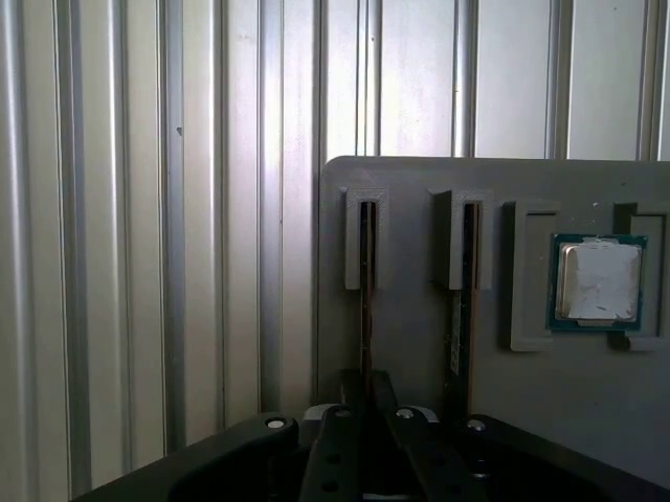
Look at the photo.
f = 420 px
Across, is the square silver processor chip bigger than 2 inches? no
Find the depth of the grey fixture plate. Measure in inches. 6.7 inches, roughly.
How far off is the square silver processor chip from whoever took this picture? Measure in inches. Depth: 6.0 inches.
